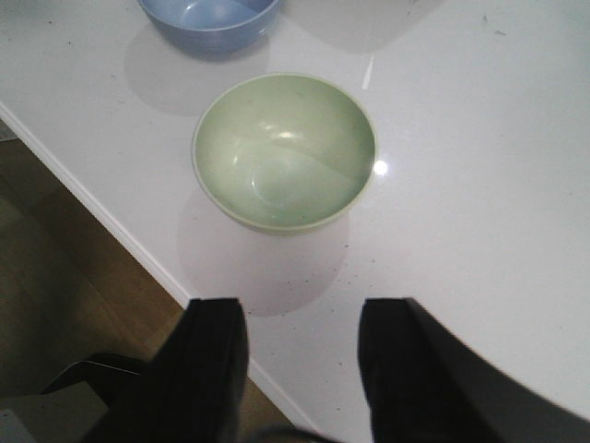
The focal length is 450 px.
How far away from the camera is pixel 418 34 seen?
45.8 centimetres

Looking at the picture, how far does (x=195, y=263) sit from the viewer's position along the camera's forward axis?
351 millimetres

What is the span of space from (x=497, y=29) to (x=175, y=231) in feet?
1.229

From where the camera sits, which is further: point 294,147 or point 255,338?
point 294,147

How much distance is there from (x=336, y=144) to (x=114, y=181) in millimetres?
186

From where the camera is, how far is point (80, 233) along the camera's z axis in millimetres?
1143

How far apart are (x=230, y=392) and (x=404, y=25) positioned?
0.455 m

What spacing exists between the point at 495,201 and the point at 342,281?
0.147m

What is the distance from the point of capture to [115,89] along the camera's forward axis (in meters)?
0.420

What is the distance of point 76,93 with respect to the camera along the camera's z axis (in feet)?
1.369

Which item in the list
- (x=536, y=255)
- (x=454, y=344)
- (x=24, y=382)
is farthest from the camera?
(x=24, y=382)

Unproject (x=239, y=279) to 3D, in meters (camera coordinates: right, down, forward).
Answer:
(-0.040, 0.052, 0.346)

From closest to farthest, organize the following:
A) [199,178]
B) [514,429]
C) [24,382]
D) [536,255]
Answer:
1. [514,429]
2. [199,178]
3. [536,255]
4. [24,382]

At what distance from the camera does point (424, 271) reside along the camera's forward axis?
0.351 metres

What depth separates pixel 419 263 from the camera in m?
0.354

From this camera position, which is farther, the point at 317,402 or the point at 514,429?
the point at 317,402

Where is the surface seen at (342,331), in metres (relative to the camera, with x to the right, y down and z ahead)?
(0.037, 0.088, 0.331)

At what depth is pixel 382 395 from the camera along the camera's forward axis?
8.9 cm

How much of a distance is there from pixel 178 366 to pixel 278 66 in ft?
1.276

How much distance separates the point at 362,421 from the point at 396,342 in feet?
0.795

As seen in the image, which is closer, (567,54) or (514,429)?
(514,429)

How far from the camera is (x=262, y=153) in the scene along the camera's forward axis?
37.4 cm

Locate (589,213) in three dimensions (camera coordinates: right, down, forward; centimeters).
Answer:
(24.4, 0.2, 37.5)
